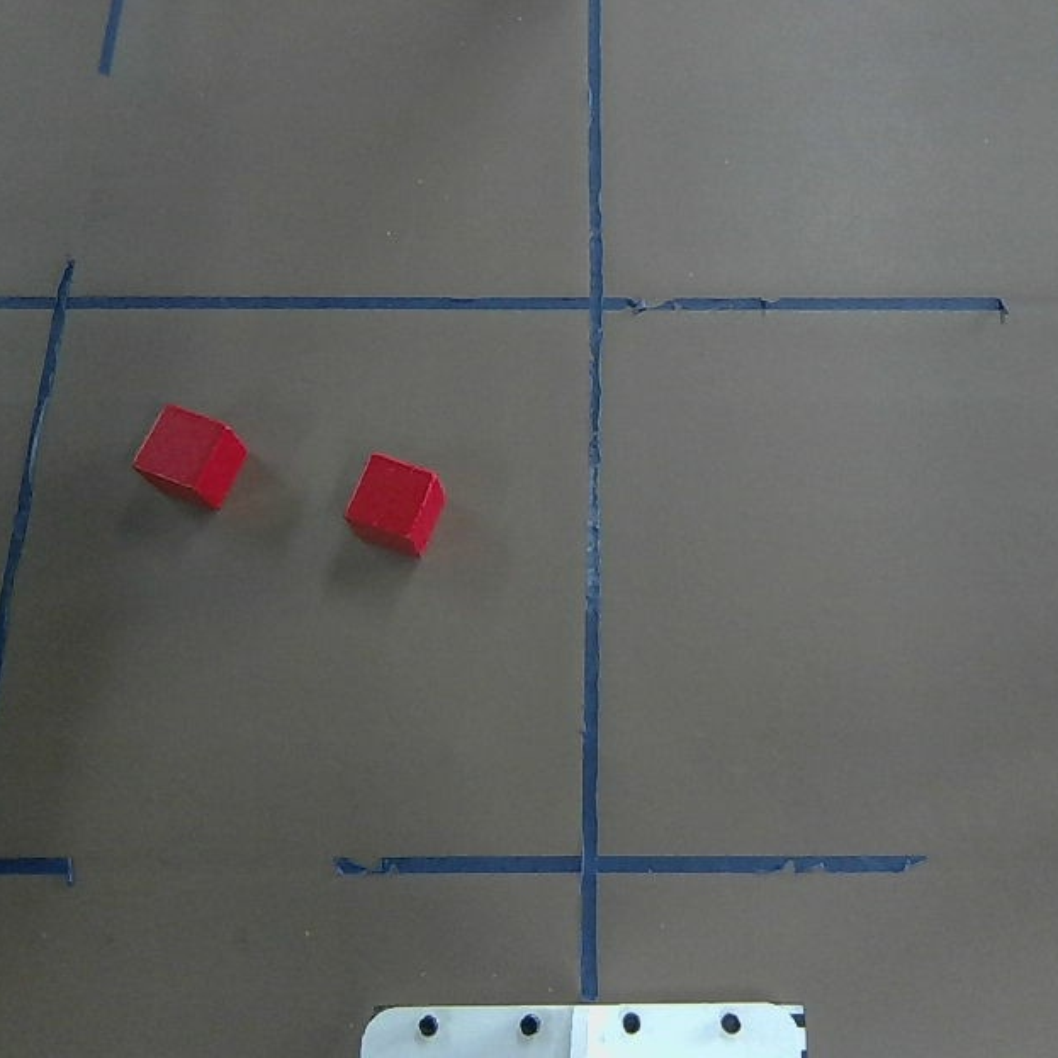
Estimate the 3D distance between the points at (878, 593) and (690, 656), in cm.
13.8
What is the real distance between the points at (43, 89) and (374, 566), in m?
0.497
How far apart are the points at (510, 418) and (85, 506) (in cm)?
30.3
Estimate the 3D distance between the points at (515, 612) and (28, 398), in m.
0.391
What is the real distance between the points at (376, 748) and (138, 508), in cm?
24.1
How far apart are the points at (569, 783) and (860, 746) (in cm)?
19.3
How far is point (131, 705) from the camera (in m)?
0.790
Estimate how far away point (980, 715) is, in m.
0.791
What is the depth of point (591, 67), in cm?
97.3
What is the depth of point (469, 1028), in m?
0.708
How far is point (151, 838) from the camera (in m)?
0.760
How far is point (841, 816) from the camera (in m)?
0.768
